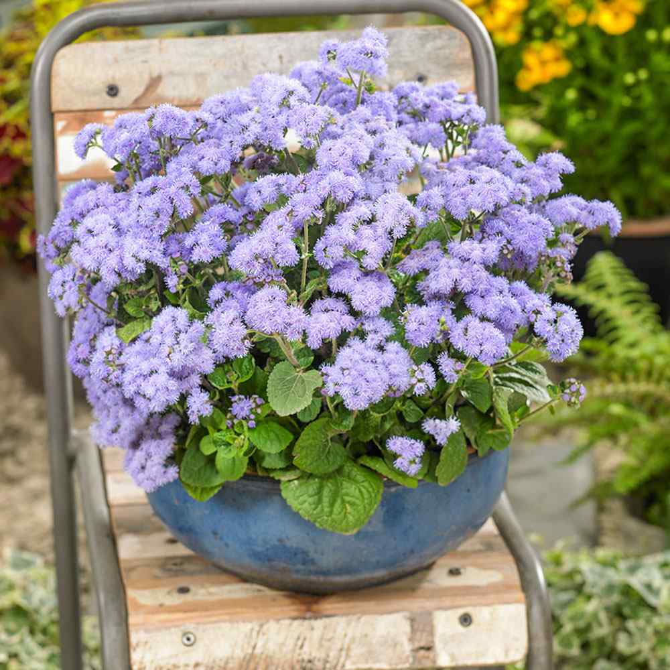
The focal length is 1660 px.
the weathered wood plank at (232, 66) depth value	67.2 inches
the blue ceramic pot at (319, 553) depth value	52.6 inches
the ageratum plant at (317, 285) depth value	49.4 inches
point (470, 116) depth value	54.6 inches
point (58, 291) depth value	52.4 inches
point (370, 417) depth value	50.7 inches
